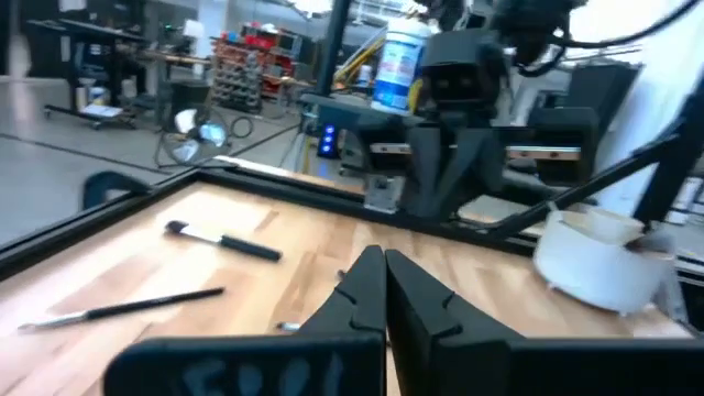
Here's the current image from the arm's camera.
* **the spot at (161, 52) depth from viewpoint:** 369.0 centimetres
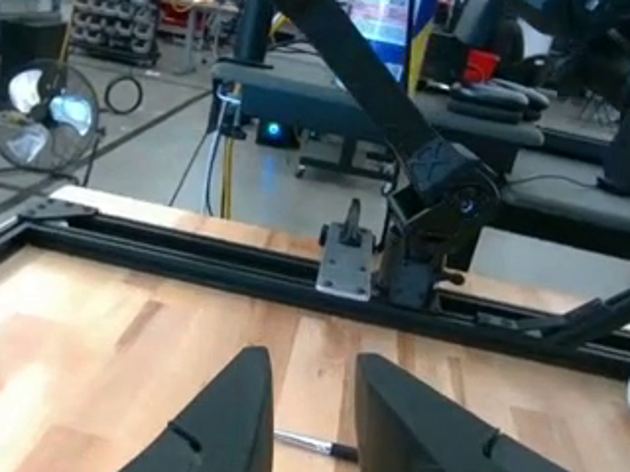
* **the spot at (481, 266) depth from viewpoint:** 84.4 centimetres
